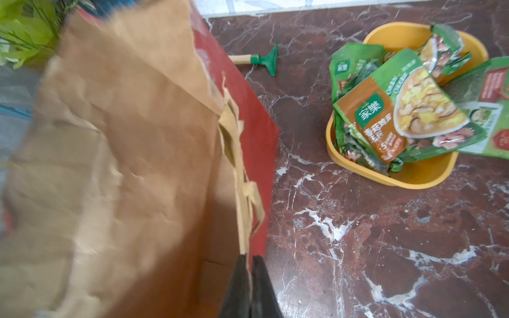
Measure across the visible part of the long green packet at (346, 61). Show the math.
True size ≈ 5.4 cm
Edges: (337, 50), (358, 75)
Size in pixels = √((358 − 337)² + (75 − 50)²) = 33 px
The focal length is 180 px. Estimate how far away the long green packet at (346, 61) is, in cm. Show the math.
Distance from the camera = focal length × true size / size in pixels = 180 × 5.4 / 33 = 29.5 cm
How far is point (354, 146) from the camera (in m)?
0.276
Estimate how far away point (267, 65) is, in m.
0.408
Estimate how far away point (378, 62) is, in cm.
28.8
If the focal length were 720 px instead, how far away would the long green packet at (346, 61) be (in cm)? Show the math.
Distance from the camera = focal length × true size / size in pixels = 720 × 5.4 / 33 = 117.8 cm
